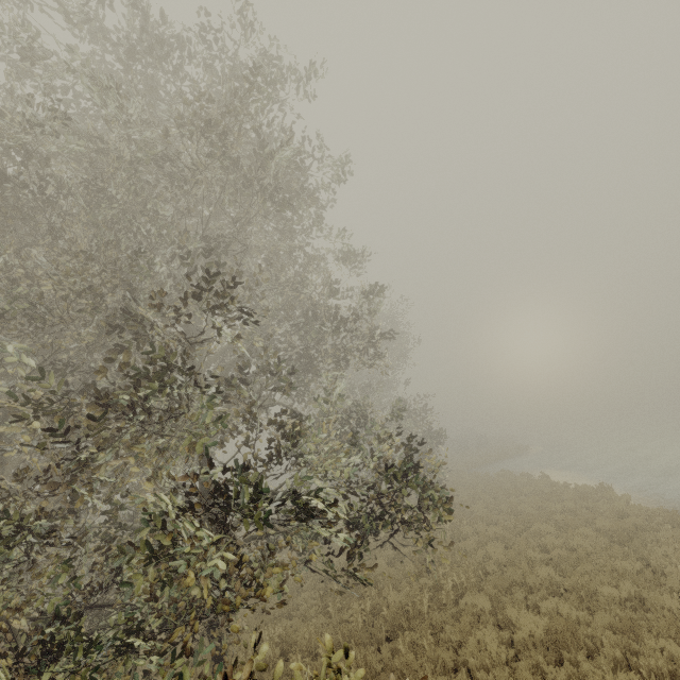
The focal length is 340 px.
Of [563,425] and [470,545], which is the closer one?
[470,545]

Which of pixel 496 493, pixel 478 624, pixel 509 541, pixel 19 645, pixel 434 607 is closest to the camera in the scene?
pixel 19 645

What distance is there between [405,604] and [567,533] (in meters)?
6.47

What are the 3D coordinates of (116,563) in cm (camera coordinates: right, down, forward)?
(-251, 251, 381)

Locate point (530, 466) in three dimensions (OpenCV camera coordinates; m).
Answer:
(15.95, 10.62, 28.44)

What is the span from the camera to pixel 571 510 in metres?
14.6

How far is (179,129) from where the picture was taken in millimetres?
6906

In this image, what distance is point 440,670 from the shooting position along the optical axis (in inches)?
255

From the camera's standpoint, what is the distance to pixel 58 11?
21.2 ft

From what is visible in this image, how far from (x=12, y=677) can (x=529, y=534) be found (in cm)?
1467

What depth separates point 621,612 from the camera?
24.2ft

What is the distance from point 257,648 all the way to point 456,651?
16.7ft

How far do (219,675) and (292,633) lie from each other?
683 centimetres

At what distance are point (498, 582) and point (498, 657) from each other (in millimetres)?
2917

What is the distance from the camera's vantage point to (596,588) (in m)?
8.52

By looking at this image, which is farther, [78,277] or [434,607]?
[434,607]

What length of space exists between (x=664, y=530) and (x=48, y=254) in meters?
17.9

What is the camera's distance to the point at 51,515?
5.20 m

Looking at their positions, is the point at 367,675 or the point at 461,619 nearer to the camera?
the point at 367,675

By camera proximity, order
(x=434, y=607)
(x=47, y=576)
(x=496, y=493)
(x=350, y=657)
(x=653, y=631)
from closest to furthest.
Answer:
(x=350, y=657) < (x=47, y=576) < (x=653, y=631) < (x=434, y=607) < (x=496, y=493)

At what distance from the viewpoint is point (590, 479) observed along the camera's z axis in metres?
20.5

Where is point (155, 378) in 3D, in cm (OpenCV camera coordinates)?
(-246, 52, 454)
